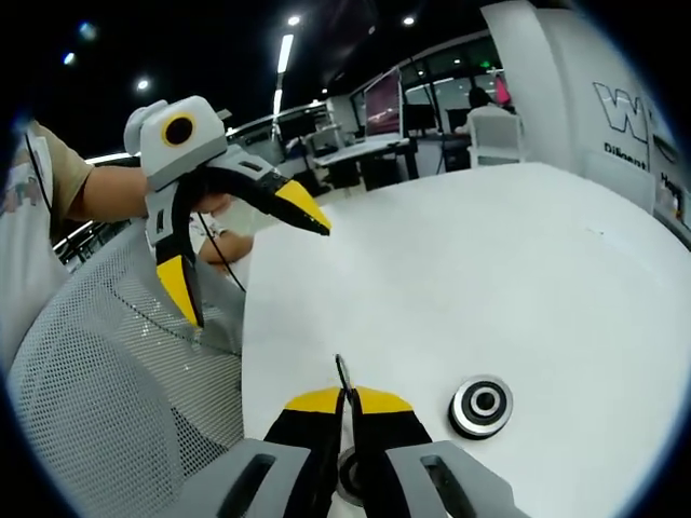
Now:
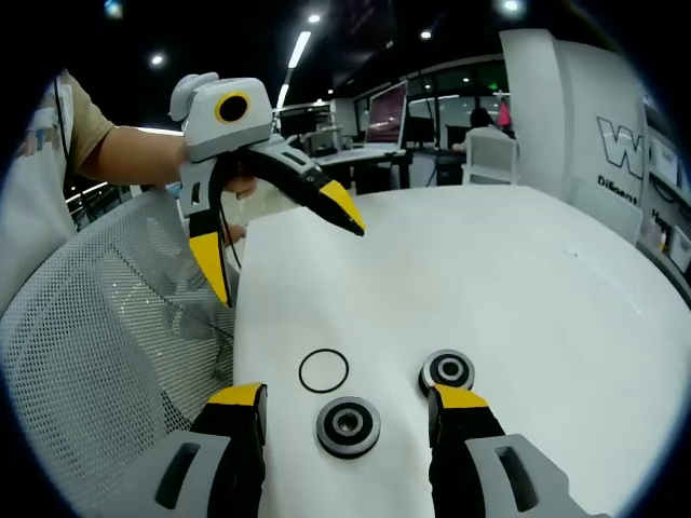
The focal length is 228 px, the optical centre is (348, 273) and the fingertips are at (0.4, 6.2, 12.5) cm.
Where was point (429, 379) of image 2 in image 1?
[460, 415]
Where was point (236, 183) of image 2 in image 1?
[206, 202]
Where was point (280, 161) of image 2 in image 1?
[237, 171]
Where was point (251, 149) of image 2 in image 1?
[209, 165]
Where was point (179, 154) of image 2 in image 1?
[146, 185]
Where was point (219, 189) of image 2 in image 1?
[185, 212]
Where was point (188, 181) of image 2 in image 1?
[153, 210]
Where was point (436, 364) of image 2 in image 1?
[469, 395]
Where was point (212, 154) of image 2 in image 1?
[171, 179]
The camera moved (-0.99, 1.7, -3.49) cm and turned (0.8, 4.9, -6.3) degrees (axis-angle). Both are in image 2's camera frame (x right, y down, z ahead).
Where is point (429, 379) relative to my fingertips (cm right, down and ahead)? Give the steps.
In image 1: (460, 415)
Lens distortion: too large to triangulate
Estimated depth ~ 14.2 cm
Right of the camera ~ 5.7 cm
Down from the camera ~ 7.5 cm
From the fingertips = (right, down, depth) - fingertips = (5.7, 7.5, 14.2) - (0.4, 6.2, 12.5) = (5.3, 1.3, 1.7) cm
Would closing now pinch that exact spot? no
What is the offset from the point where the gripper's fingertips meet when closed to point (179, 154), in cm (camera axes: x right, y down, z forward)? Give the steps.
In image 1: (146, 185)
Lens distortion: too large to triangulate
Estimated depth ~ 15.3 cm
Right of the camera ~ -16.3 cm
Down from the camera ~ -11.5 cm
From the fingertips = (right, down, depth) - fingertips = (-16.3, -11.5, 15.3) - (0.4, 6.2, 12.5) = (-16.7, -17.7, 2.8) cm
Would closing now pinch that exact spot? no
